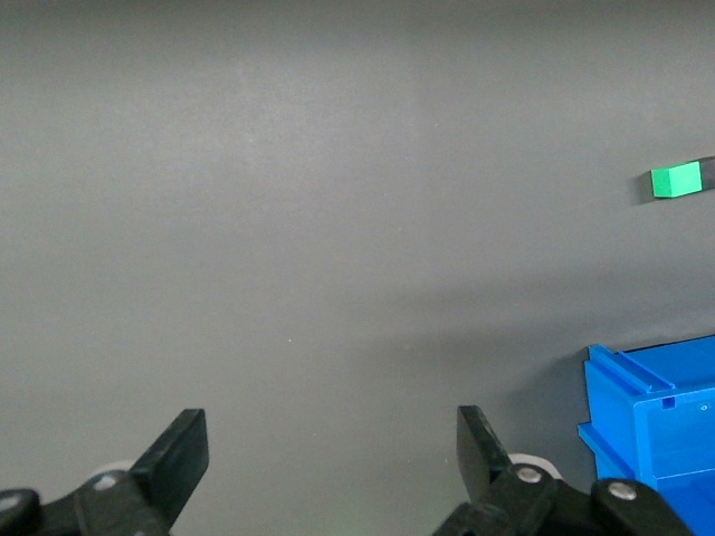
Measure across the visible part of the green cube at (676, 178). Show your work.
True size ~ 3.7 cm
Edge pixels: (674, 166), (679, 196)
Size in pixels = sqrt((679 - 674)**2 + (196 - 166)**2) = 30 px
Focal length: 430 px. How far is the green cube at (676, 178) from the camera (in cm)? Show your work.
Depth = focal length * true size / size in pixels = 430 * 3.7 / 30 = 53.0 cm
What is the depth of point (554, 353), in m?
0.591
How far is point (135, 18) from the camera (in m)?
0.520
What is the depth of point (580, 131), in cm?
53.8
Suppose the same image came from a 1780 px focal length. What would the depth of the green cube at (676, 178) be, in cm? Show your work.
Depth = focal length * true size / size in pixels = 1780 * 3.7 / 30 = 219.5 cm
